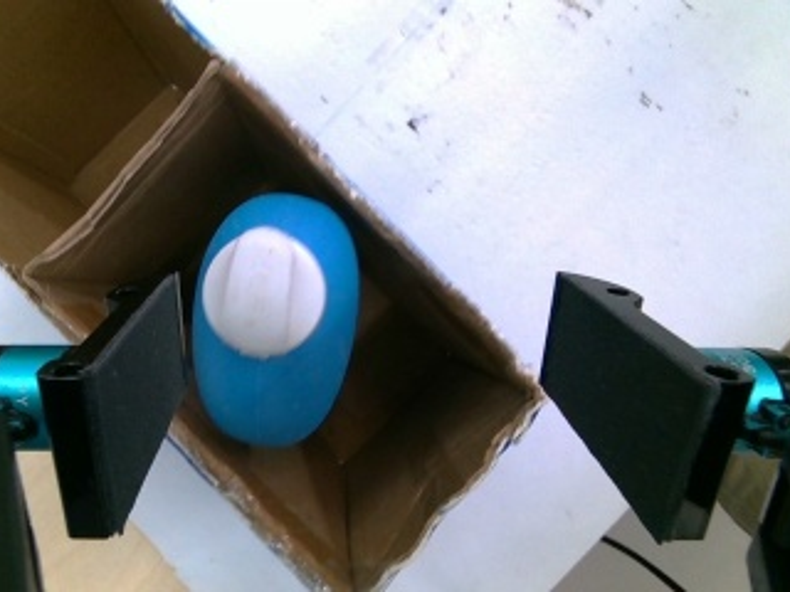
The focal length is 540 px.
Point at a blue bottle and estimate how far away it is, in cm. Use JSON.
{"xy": [275, 324], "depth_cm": 13.7}
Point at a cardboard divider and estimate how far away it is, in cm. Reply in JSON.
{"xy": [129, 203], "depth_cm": 19.4}
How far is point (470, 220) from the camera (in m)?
0.33
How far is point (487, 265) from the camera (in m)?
0.33
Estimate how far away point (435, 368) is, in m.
0.32
